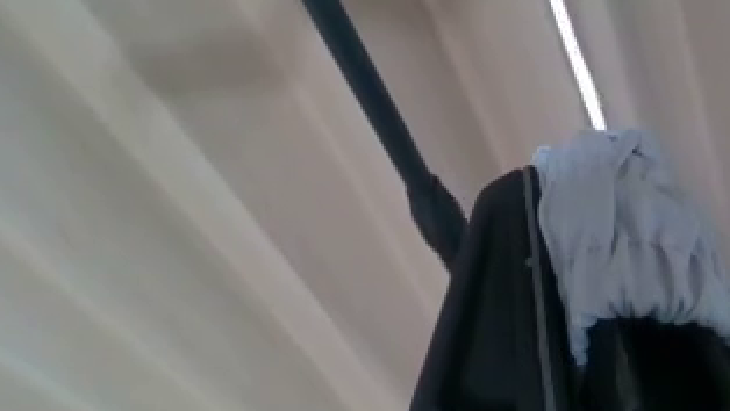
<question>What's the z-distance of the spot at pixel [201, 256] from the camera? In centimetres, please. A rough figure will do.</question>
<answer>89 centimetres.</answer>
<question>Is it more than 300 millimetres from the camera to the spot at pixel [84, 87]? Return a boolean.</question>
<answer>True</answer>
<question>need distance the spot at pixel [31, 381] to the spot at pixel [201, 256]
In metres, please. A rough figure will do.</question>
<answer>0.33 metres.</answer>
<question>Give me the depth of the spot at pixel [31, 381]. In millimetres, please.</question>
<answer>1039 millimetres.</answer>
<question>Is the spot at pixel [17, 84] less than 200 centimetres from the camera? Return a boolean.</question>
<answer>True</answer>
